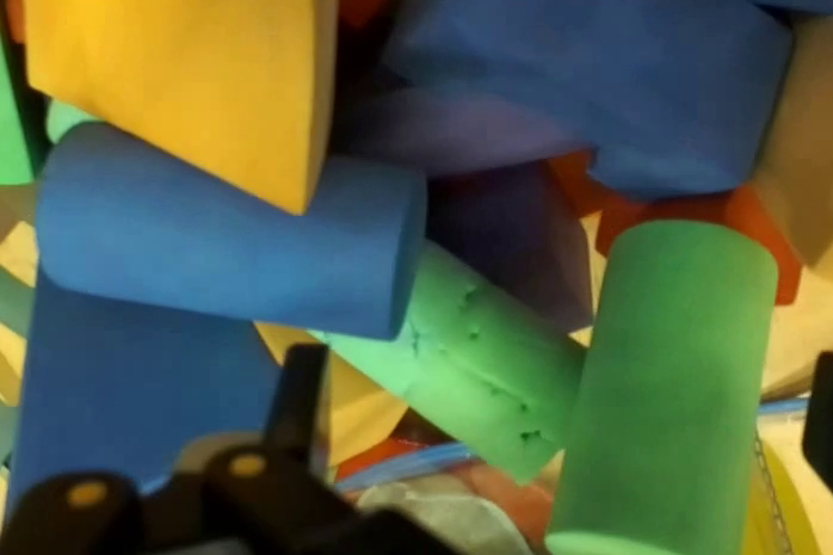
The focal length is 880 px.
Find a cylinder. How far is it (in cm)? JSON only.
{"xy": [646, 523], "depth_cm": 16.2}
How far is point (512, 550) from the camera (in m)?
0.42
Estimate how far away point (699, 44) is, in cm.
18.1
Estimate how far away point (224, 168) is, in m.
0.16
